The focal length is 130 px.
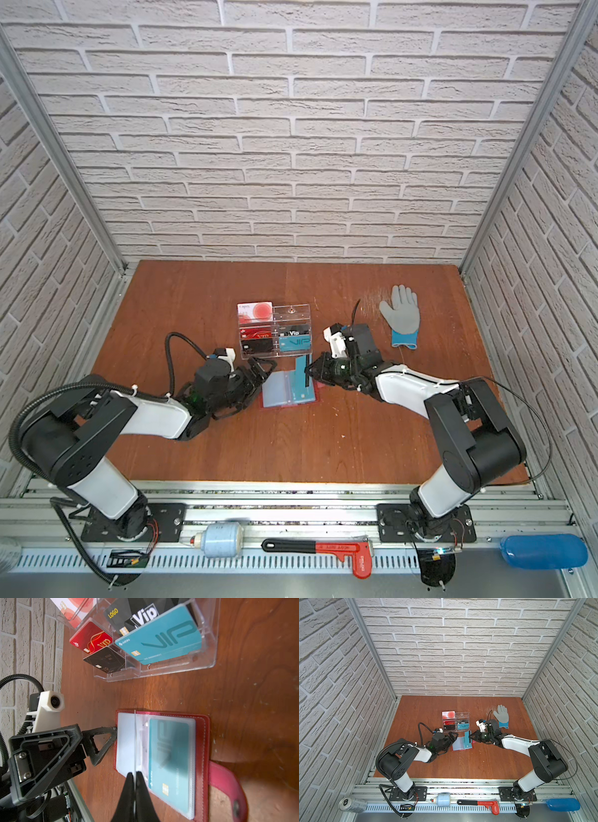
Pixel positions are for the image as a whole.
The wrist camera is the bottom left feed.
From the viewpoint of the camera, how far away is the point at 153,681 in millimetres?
176

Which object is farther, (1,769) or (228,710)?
(1,769)

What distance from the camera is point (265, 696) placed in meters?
0.107

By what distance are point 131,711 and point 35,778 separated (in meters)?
0.138

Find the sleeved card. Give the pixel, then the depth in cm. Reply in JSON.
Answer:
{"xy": [170, 762], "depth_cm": 15.1}

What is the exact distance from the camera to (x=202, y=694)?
0.448 ft

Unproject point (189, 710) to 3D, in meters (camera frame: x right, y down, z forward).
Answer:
(0.043, 0.000, 0.146)

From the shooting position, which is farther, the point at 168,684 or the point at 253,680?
the point at 168,684

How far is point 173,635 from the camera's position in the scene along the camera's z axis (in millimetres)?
117

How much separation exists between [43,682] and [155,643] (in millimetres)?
647

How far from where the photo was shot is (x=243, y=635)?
0.114m

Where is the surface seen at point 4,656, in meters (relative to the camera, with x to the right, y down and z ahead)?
(-0.569, -0.197, 0.423)

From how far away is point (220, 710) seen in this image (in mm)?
126

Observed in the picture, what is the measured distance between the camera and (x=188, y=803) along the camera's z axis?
138 mm

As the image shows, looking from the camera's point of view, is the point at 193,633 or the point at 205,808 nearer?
the point at 193,633

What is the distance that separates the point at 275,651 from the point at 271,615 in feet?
0.084

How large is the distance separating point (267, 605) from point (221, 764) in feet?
0.410

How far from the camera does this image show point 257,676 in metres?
0.109
